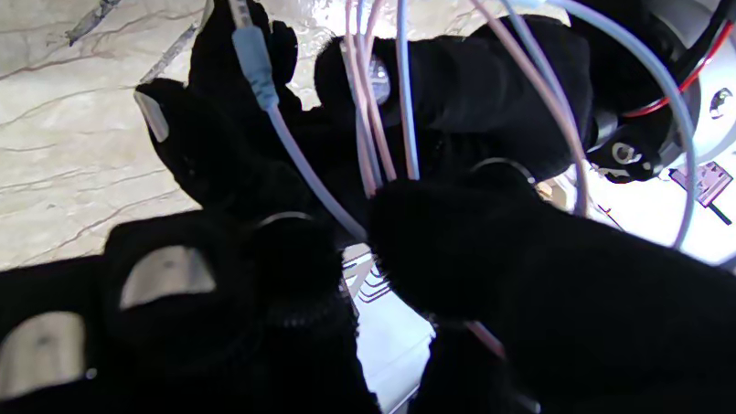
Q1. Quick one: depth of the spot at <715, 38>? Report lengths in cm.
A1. The depth of the spot at <715, 38> is 18.7 cm.

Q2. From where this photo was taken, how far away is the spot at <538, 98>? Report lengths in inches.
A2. The spot at <538, 98> appears at a camera distance of 6.5 in.

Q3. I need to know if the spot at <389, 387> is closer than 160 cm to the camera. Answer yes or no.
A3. Yes.

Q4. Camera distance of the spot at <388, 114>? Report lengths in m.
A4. The estimated depth of the spot at <388, 114> from the camera is 0.136 m.

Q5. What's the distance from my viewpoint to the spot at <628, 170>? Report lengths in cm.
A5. From where the picture was taken, the spot at <628, 170> is about 22.1 cm away.

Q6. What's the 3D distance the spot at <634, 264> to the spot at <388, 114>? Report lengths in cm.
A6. The segment joining the spot at <634, 264> and the spot at <388, 114> has a length of 8.3 cm.

